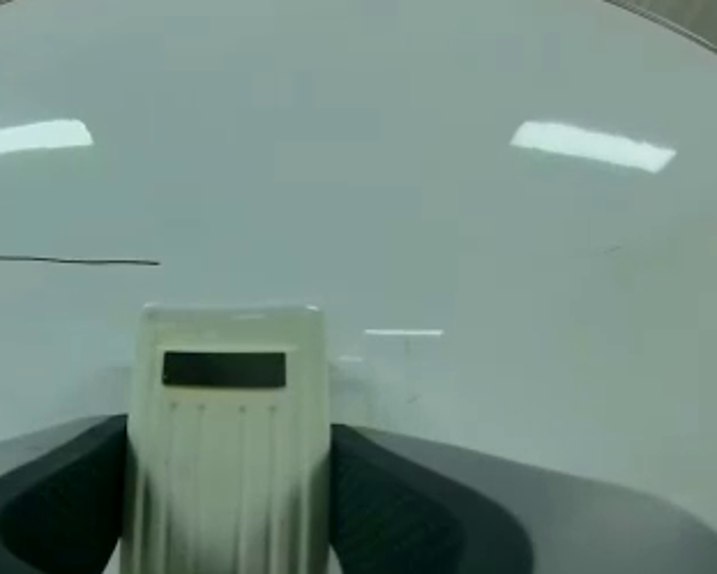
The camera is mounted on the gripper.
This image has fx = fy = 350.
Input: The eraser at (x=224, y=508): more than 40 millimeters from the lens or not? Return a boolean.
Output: true
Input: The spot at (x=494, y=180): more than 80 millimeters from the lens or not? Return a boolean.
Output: true
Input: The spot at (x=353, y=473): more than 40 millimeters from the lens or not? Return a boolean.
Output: true
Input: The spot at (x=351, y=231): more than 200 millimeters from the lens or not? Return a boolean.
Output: false
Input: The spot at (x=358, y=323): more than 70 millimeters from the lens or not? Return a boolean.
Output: true
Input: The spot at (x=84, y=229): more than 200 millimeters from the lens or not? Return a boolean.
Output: false
